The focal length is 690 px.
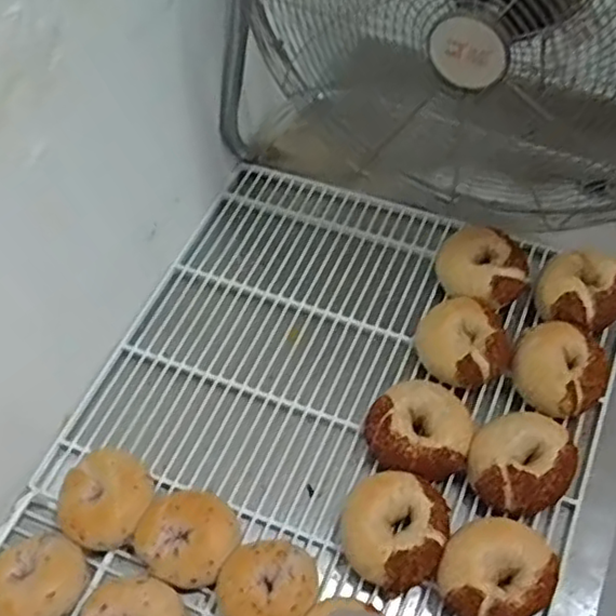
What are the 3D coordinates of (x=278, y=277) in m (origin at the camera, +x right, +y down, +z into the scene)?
(-0.036, -0.036, 0.875)

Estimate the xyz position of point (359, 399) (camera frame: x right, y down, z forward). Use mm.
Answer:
(59, 105, 782)

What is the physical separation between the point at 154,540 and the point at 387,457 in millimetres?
248

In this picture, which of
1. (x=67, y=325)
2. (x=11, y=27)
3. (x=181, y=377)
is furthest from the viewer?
(x=181, y=377)

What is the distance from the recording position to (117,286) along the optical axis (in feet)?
2.607

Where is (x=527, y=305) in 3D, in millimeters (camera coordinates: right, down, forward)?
(262, -2, 821)

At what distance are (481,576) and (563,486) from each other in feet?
0.432

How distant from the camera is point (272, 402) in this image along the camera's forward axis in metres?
0.783

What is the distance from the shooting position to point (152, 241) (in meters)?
0.830

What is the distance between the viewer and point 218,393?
79.9 centimetres

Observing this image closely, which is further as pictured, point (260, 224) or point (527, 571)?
point (260, 224)

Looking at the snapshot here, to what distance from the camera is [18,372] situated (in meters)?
0.678

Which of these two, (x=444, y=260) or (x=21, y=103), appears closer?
(x=21, y=103)

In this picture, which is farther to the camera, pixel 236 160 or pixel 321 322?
pixel 236 160

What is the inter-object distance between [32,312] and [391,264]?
42.5 centimetres

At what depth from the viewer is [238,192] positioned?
0.963 meters

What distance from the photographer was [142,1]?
708mm

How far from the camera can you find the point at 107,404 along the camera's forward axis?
2.627 ft

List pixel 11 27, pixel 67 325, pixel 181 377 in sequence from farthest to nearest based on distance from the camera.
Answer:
pixel 181 377, pixel 67 325, pixel 11 27

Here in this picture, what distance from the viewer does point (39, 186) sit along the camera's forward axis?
641mm

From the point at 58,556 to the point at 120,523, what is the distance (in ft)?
0.212

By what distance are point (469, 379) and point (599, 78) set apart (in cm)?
46.4

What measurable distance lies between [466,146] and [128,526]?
698mm
